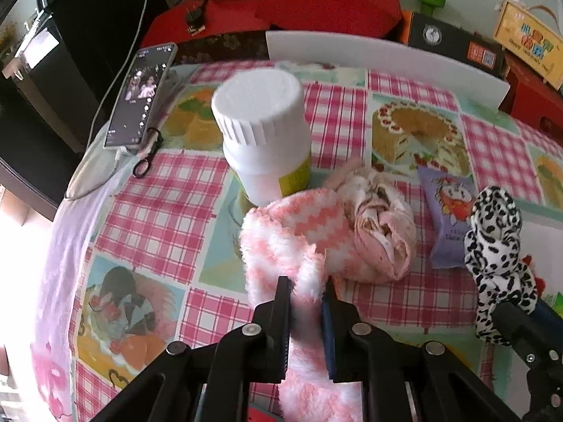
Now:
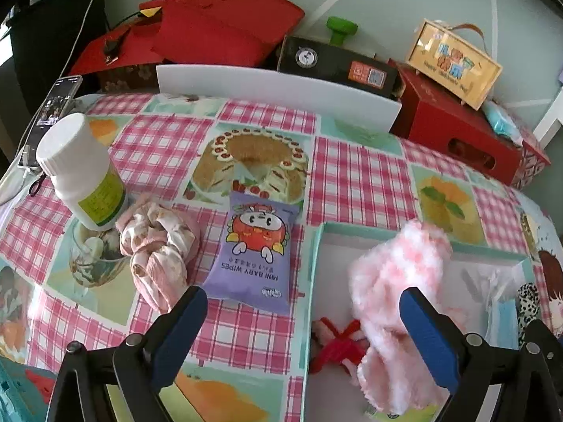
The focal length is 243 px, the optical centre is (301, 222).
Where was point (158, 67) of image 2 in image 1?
[268, 34]
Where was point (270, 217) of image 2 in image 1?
[462, 190]
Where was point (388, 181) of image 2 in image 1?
[517, 159]
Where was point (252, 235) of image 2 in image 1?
[456, 207]
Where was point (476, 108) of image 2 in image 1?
[557, 88]
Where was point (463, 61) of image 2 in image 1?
[544, 42]
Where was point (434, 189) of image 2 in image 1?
[544, 167]
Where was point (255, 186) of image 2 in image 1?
[434, 161]
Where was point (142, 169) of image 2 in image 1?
[311, 139]
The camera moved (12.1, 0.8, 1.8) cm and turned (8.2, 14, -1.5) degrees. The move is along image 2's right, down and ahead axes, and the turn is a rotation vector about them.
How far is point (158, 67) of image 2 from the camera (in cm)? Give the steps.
Match in image 1: (268, 34)
Lens distortion: too large to triangulate
Depth by eye ≈ 28.8 cm
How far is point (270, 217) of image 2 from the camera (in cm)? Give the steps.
Match in image 1: (462, 190)
Lens distortion: too large to triangulate
Depth by eye ≈ 18.9 cm
